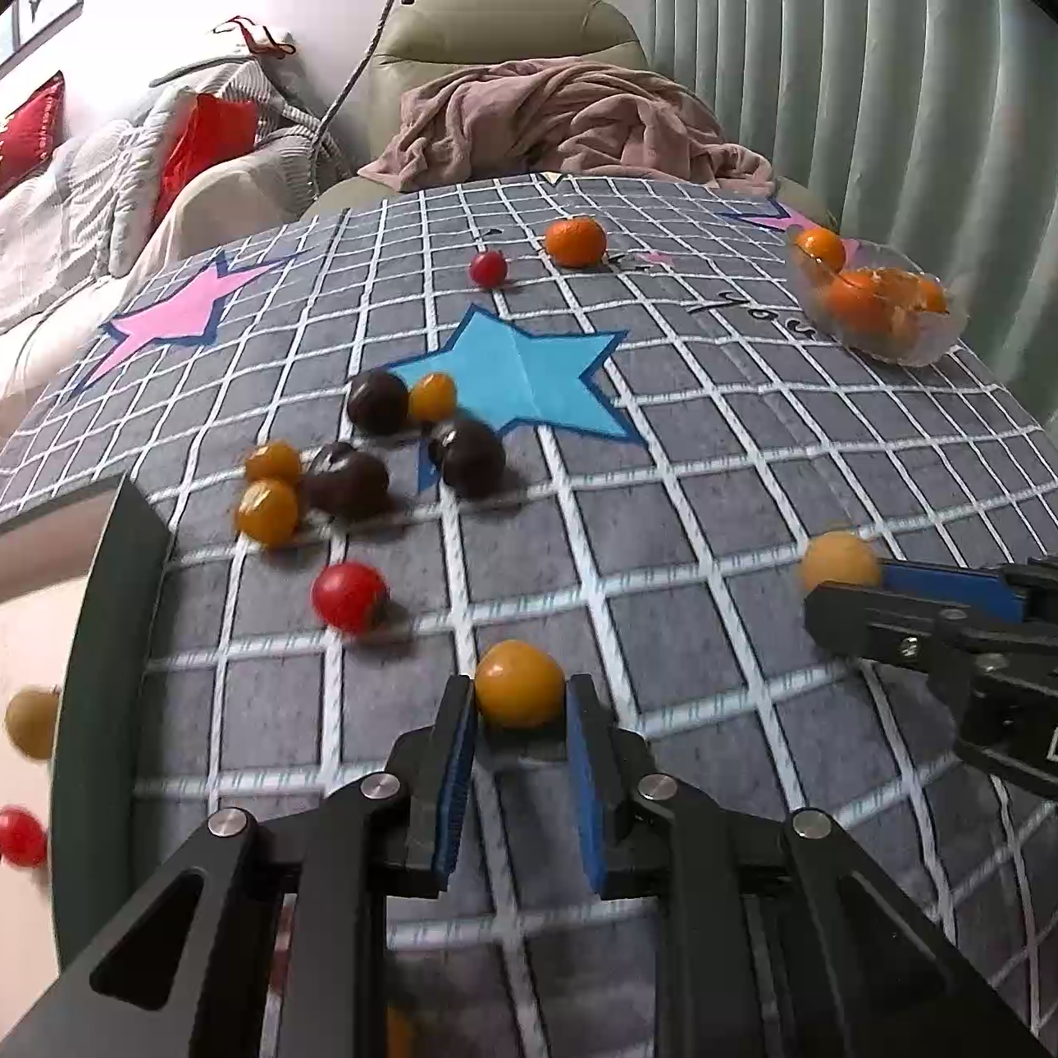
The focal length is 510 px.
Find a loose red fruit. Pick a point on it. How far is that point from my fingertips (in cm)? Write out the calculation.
Where the fingertips would meet: at (520, 692), depth: about 13.1 cm
Loose red fruit: at (348, 598), depth: about 13.1 cm
Forward = object depth - fingertip depth = 13.1 - 13.1 = 0.0 cm
Right of the fingertips: about -4.7 cm
Down from the fingertips: about -2.5 cm
Total distance = sqrt(forward^2 + right^2 + down^2) = sqrt(0.0^2 + (-4.7)^2 + (-2.5)^2) = 5.3 cm
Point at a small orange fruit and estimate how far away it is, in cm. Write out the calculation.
Position in the image: (520, 696)
Opposite edges: (474, 684), (564, 684)
Size in the image = 564 - 474 = 90 px
True size: about 2.1 cm
Distance = focal length * true size / size in the image = 510 * 2.1 / 90 = 11.9 cm
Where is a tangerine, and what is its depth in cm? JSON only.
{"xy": [576, 240], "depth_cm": 26.1}
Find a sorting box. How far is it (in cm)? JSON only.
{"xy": [106, 591], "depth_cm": 12.2}
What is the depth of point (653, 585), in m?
0.147
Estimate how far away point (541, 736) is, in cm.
12.3
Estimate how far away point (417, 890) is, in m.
0.065
